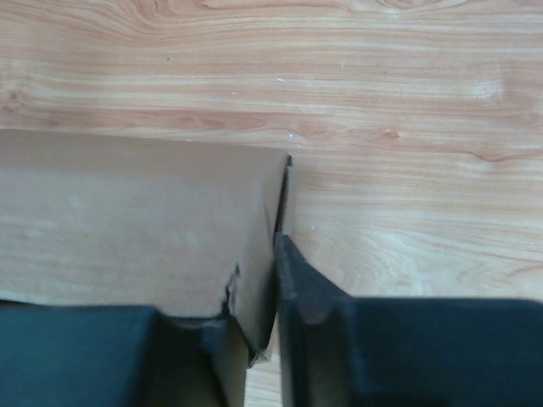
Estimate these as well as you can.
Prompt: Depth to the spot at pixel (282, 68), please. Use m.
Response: 0.247 metres

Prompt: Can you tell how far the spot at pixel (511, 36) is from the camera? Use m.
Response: 0.233 metres

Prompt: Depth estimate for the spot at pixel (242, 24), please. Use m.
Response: 0.257 metres

